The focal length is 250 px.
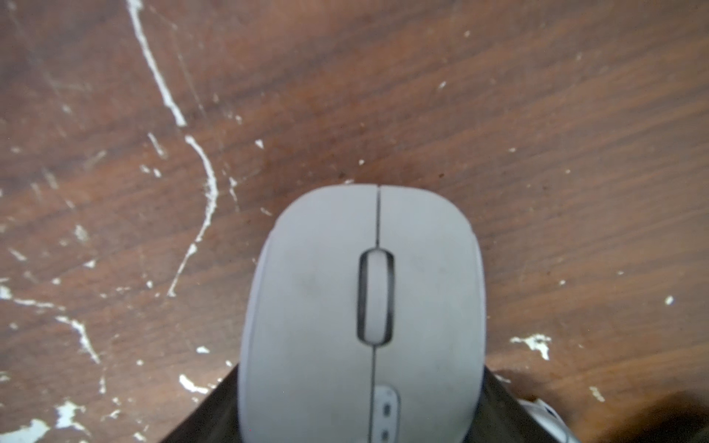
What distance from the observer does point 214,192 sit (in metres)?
0.08

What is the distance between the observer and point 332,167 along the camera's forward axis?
0.245 ft

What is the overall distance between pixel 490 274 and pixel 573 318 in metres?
0.04

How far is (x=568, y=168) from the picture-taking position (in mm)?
75

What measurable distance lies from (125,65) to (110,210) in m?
0.04

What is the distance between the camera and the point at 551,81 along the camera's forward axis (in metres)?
0.07

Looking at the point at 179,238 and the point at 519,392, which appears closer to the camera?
the point at 179,238

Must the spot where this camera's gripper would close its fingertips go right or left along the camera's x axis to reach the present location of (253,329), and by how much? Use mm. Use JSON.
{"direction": "left", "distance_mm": 25}

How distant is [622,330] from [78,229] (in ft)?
0.64

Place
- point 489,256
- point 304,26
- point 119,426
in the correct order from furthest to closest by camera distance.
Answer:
1. point 119,426
2. point 489,256
3. point 304,26

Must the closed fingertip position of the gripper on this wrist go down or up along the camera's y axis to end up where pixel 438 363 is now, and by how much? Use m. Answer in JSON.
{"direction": "up", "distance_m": 0.016}

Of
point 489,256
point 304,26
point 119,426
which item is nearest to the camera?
point 304,26

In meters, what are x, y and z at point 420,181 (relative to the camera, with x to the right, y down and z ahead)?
(0.020, -0.010, 0.076)

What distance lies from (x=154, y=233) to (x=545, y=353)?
0.485 feet

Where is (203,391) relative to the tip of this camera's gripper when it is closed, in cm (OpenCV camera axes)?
(-6.2, 1.6, 0.6)

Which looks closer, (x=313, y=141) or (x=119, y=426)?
(x=313, y=141)

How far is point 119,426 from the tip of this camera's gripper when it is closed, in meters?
0.11

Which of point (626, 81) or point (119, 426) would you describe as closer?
point (626, 81)

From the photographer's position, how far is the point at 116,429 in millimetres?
107

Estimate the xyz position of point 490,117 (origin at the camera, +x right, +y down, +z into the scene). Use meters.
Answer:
(0.039, -0.027, 0.071)

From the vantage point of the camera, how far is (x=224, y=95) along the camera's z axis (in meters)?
0.07

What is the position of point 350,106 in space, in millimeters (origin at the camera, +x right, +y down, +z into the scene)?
(-1, -29, 70)

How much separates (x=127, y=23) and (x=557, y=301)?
0.15m

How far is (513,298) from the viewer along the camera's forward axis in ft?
0.29

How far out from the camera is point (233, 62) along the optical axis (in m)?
0.07

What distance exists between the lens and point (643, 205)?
0.260 feet
